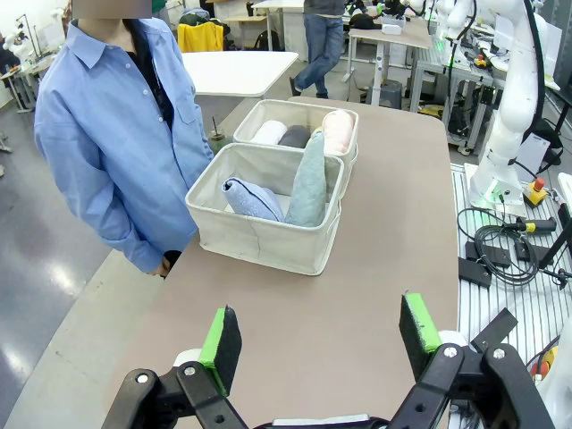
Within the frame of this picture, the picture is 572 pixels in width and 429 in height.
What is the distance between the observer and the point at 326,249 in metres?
0.642

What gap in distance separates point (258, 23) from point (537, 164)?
162.57 inches

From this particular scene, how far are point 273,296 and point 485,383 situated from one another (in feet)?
1.806

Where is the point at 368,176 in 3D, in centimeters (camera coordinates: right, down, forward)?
(22.6, -11.1, 84.5)

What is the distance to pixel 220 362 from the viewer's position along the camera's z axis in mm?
108

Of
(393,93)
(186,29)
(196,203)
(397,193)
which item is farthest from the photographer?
(186,29)

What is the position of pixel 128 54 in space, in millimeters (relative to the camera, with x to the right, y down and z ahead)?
(-337, -352, 582)

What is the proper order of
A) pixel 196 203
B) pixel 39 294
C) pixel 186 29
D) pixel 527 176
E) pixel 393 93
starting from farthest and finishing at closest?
1. pixel 186 29
2. pixel 393 93
3. pixel 527 176
4. pixel 39 294
5. pixel 196 203

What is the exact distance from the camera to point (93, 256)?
71.57 inches

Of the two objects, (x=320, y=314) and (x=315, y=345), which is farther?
(x=320, y=314)

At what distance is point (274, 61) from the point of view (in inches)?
60.61

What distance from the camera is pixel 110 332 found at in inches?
57.47

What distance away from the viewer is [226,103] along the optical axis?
2837 mm

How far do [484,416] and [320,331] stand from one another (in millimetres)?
500

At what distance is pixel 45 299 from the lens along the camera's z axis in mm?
1588

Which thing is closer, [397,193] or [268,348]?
[268,348]

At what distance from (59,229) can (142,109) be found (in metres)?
1.930

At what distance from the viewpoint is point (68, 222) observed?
6.700 ft

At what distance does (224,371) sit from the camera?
0.111 m

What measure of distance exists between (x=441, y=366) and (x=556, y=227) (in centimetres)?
117.8

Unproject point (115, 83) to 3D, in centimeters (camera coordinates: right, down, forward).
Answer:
(-36.2, -28.8, 58.9)

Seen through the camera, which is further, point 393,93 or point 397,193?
point 393,93

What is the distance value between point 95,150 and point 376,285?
0.664m
